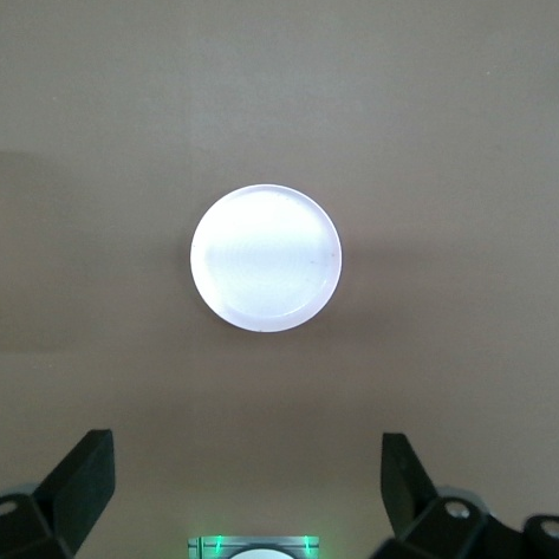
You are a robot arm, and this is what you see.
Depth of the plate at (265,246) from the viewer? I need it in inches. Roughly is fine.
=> 23 inches
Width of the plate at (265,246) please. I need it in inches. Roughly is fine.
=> 7 inches
